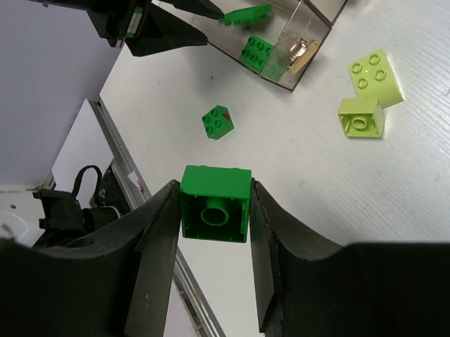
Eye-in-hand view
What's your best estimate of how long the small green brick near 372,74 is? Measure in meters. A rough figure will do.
0.05
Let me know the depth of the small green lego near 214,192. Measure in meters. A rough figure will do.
0.13
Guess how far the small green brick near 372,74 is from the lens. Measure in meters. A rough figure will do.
0.27
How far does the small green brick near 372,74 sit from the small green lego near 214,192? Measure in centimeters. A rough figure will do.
21
